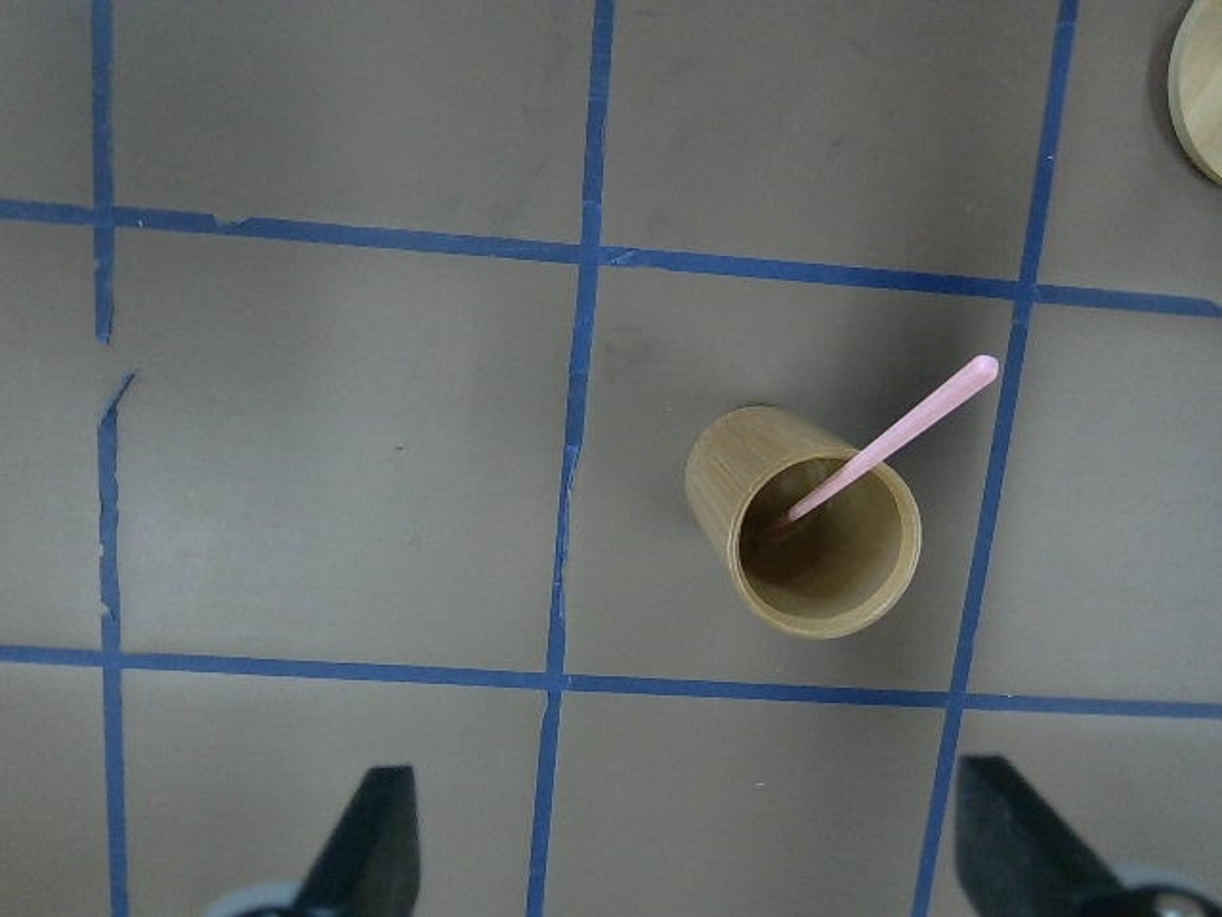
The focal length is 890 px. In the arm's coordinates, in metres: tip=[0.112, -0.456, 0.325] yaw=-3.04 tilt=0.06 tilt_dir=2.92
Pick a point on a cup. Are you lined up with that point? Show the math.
Cup: pixel (821, 581)
Spot straight below the gripper: (601, 486)
Error right in the picture ≈ 0.100 m
Error up in the picture ≈ -0.036 m
Picture right, in the arm's axes = (cos(yaw), sin(yaw)) = (cos(-3.04), sin(-3.04)) = (-0.995, -0.101)
Picture up, in the arm's axes = (-sin(yaw), cos(yaw)) = (0.101, -0.995)
Move = error right · picture right + error up · picture up = 0.100 · (-0.995, -0.101) + (-0.036) · (0.101, -0.995) = (-0.103, 0.026) m
Goal = tip + move = (0.112, -0.456) + (-0.103, 0.026) = (0.009, -0.430) m
Length of the move = √((-0.103)² + 0.026²) = 0.106 m
Lined up (within 0.02 m)? 0.106 ≥ 0.02, so no
